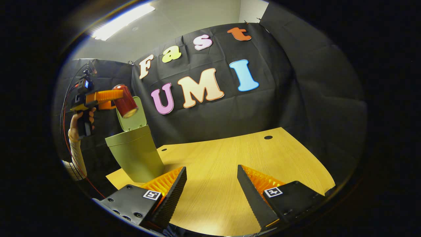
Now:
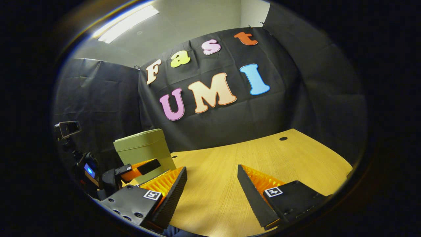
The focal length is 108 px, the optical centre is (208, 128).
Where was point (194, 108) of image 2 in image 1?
[182, 103]
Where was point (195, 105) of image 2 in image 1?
[184, 100]
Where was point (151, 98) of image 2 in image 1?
[143, 92]
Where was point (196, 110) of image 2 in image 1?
[185, 105]
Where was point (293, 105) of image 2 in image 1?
[282, 103]
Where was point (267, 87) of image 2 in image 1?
[256, 84]
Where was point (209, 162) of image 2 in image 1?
[193, 156]
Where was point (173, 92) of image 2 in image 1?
[163, 87]
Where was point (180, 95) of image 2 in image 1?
[169, 90]
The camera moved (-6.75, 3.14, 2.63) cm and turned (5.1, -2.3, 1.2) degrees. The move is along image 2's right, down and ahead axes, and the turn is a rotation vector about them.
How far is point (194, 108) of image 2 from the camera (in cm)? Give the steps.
In image 1: (182, 103)
Lens distortion: too large to triangulate
Depth ≈ 91.4 cm
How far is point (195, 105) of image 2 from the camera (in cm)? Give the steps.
In image 1: (184, 100)
Lens distortion: too large to triangulate
Depth ≈ 90.4 cm
